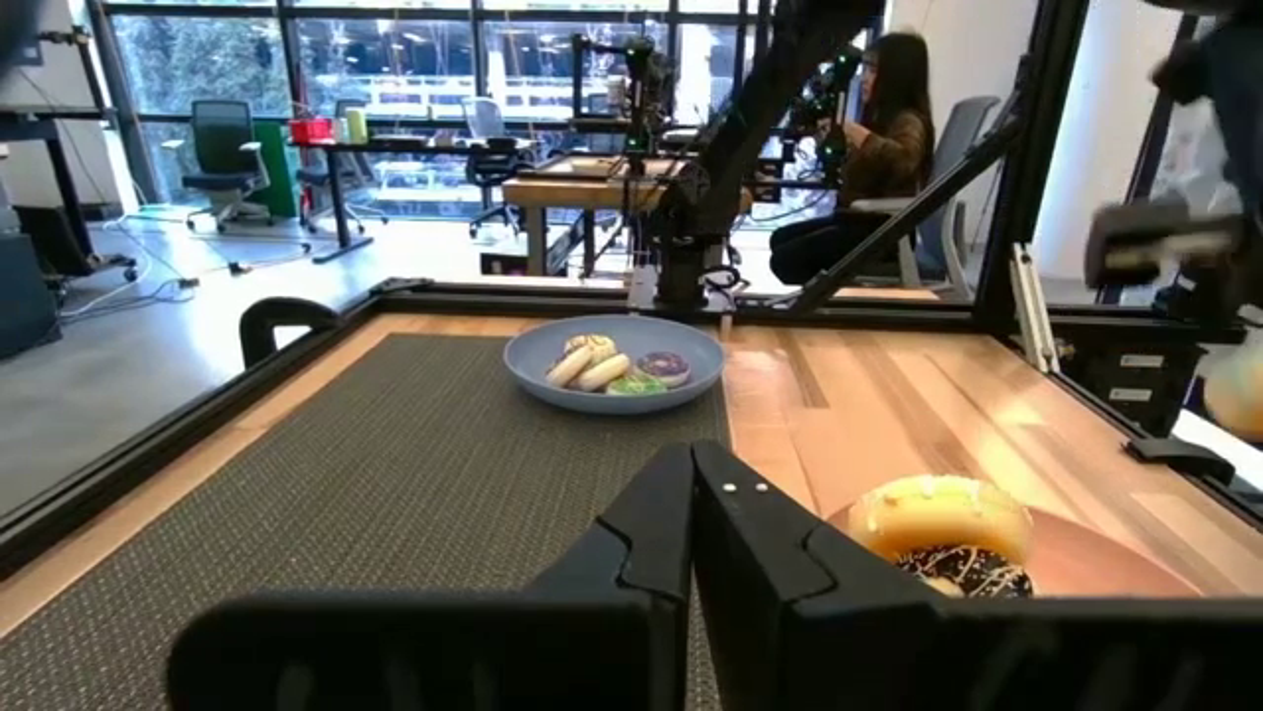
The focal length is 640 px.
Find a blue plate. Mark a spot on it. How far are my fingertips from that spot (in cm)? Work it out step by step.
Where the fingertips would meet: pixel (695, 474), depth ~ 11.0 cm
Blue plate: pixel (642, 334), depth ~ 67.5 cm
Ahead = object depth - fingertip depth = 67.5 - 11.0 = 56.5 cm
Right of the fingertips ~ -0.4 cm
Down from the fingertips ~ -4.8 cm
Distance = sqrt(ahead**2 + right**2 + down**2) = sqrt(56.5**2 + (-0.4)**2 + (-4.8)**2) = 56.7 cm
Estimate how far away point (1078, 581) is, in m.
0.336
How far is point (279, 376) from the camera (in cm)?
58.4
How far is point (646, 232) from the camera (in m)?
0.740
